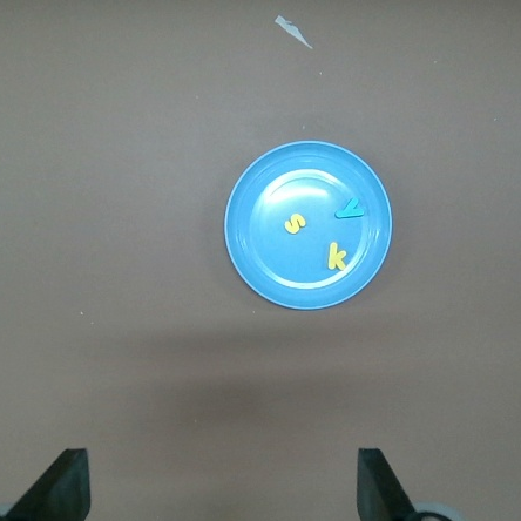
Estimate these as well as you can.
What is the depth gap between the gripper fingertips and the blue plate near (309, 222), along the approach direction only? About 16 inches
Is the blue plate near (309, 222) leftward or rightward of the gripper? Right
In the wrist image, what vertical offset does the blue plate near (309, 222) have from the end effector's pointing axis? Up by 4 inches
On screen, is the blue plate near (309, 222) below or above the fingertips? Above
